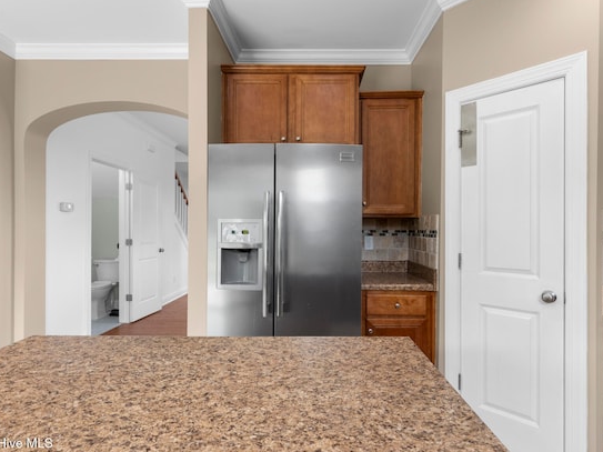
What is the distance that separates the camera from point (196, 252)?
2.30 m

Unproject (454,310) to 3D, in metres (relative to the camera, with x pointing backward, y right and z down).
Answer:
(-2.25, 0.96, 0.53)

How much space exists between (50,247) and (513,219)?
3941 millimetres

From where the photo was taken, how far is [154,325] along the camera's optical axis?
15.4ft

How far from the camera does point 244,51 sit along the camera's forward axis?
3021 mm

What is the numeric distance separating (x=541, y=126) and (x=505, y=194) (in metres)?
0.39

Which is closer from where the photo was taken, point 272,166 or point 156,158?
point 272,166

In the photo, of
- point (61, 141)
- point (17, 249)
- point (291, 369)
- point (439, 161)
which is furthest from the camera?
point (61, 141)

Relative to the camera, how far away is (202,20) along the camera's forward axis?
2.32 meters

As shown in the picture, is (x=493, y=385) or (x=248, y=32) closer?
(x=493, y=385)

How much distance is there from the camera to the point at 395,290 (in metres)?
2.41

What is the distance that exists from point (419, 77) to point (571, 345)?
211cm

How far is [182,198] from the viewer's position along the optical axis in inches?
278

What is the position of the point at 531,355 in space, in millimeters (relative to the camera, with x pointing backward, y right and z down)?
(-1930, 1249, 705)

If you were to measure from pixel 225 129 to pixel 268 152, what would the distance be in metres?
0.59

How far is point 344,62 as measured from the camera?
3.06 m

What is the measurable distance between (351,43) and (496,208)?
5.82 feet

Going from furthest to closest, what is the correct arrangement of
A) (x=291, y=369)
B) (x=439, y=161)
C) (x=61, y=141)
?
(x=61, y=141) > (x=439, y=161) > (x=291, y=369)

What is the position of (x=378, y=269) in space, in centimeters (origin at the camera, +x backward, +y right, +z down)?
(-305, 65, 37)

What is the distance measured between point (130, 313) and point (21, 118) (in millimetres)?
2696

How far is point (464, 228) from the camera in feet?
7.24

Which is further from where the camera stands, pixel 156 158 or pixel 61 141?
pixel 156 158

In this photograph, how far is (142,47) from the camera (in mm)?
3010
